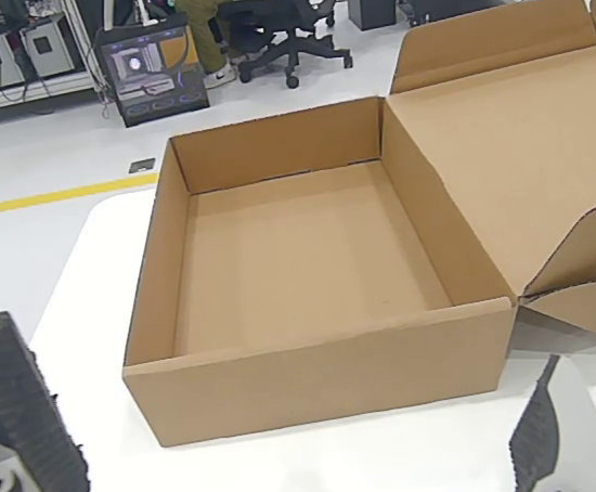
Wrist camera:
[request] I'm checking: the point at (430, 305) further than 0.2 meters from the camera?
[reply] Yes.
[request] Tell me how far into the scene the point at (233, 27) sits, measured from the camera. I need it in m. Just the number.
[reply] 3.07
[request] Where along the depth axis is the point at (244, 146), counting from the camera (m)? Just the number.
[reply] 0.54
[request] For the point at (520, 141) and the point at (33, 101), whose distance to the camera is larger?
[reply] point at (33, 101)
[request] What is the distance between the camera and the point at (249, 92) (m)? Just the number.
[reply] 3.01
